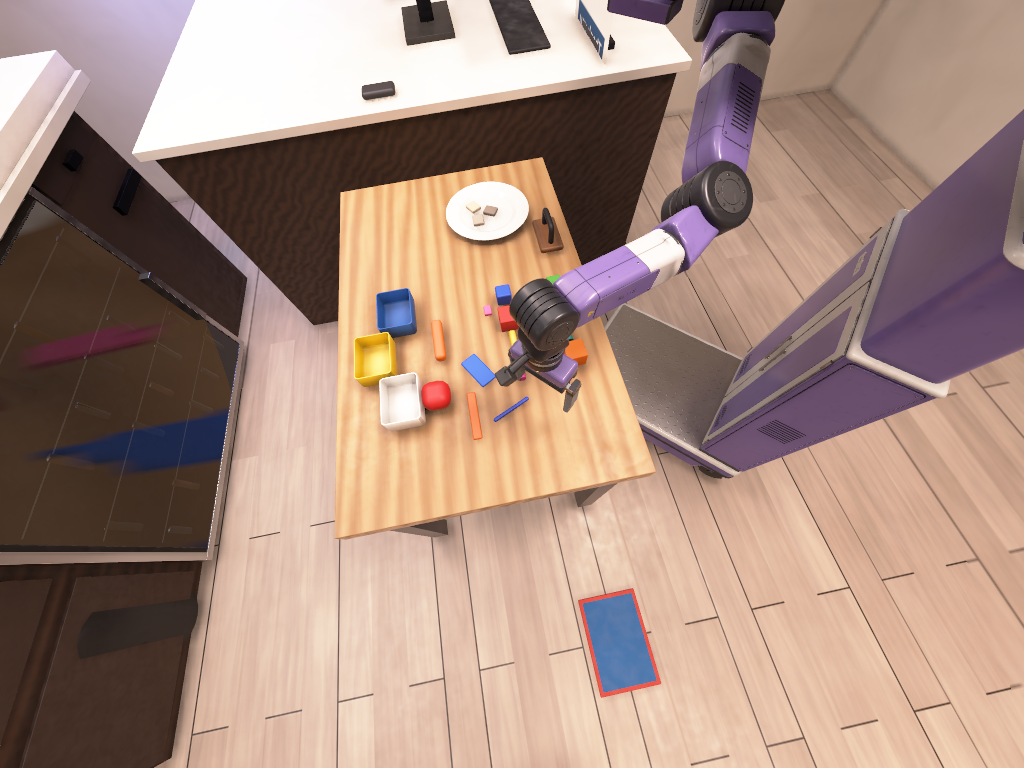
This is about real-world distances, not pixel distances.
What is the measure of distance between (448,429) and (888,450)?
6.385ft

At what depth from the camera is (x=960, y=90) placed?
202.3cm

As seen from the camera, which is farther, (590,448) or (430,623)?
(430,623)

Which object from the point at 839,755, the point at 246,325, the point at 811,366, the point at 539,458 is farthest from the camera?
the point at 246,325

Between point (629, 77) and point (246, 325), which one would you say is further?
point (246, 325)

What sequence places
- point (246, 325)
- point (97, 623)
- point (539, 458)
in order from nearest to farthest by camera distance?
point (539, 458) < point (97, 623) < point (246, 325)

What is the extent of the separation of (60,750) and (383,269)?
1.579 m

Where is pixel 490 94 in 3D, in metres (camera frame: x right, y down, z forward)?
(-0.069, -0.933, 1.166)

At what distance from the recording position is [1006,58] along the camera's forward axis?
72.36 inches

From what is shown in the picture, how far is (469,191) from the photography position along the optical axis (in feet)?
3.835

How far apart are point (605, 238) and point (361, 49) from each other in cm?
125.3

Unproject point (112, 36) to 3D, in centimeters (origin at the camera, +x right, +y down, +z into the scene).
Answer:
(-197.6, -171.8, 178.8)

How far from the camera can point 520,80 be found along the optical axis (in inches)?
46.70

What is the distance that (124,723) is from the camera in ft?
3.720

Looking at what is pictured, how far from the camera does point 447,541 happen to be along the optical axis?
1.513 metres

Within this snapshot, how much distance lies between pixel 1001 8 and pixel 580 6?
2344 mm

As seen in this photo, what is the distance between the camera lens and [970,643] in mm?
1286

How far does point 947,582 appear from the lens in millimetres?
1366

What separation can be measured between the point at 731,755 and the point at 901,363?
1.358m

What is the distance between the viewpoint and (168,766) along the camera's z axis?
125.3 centimetres

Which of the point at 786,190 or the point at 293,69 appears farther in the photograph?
the point at 786,190

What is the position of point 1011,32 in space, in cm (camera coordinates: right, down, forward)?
(249.5, -175.6, 180.6)

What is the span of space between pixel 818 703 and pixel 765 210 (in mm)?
2422
